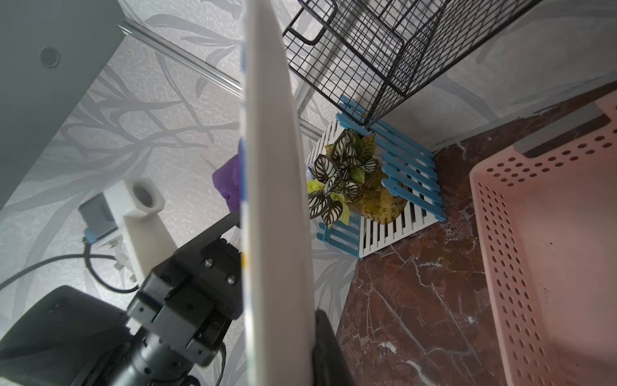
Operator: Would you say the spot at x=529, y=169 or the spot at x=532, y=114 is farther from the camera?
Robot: spot at x=532, y=114
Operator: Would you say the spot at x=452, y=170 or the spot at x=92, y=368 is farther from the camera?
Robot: spot at x=452, y=170
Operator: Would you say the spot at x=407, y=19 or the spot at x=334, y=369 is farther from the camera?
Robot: spot at x=407, y=19
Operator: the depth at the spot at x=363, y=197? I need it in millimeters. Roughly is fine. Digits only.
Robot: 566
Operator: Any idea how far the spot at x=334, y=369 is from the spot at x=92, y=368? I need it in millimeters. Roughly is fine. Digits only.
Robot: 207
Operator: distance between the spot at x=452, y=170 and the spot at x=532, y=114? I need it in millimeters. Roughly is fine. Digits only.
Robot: 155
